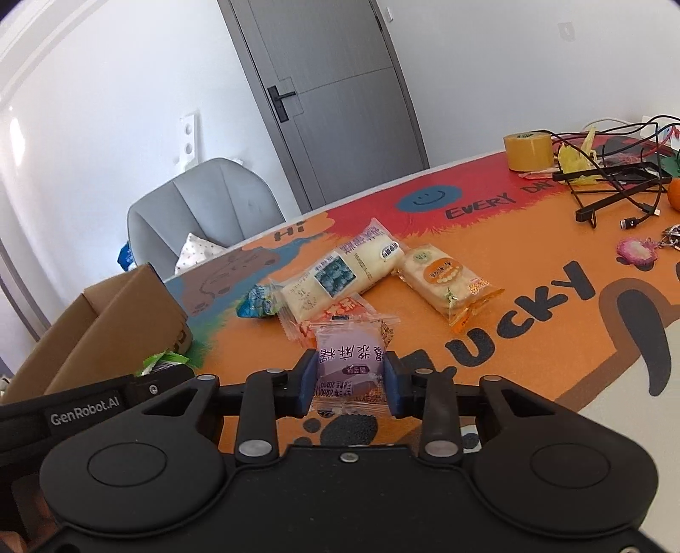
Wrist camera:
[request] What's the length of the vector from the long white bread roll packet at (x=340, y=272) to the purple-wrapped snack at (x=351, y=362)?
[reply] That's roughly 14.1 centimetres.
[request] Distance between the spot at pixel (x=117, y=128) and the spot at pixel (x=419, y=37) please
[reply] My estimate is 180.9 centimetres.
[request] What's the depth of the spot at pixel (x=100, y=174) in this frame?
[reply] Roughly 151.2 centimetres from the viewpoint.
[request] Say how much deeper the long white bread roll packet at (x=340, y=272) sits than the purple-wrapped snack at (x=351, y=362).
[reply] The long white bread roll packet at (x=340, y=272) sits 13.5 centimetres further back.
[request] Tell me the distance from the camera to the spot at pixel (x=145, y=295).
[reply] Estimated at 24.7 centimetres.
[request] Could you figure out which of the spot at pixel (x=132, y=92) and the spot at pixel (x=449, y=312) is farther away?
[reply] The farther one is the spot at pixel (x=132, y=92).
[request] Depth-wise, which is further back, the spot at pixel (x=117, y=128) or the spot at pixel (x=365, y=330)?
[reply] The spot at pixel (x=117, y=128), I'd say.
[request] Depth to the spot at pixel (x=419, y=37), please.
[reply] 116.7 centimetres, roughly.
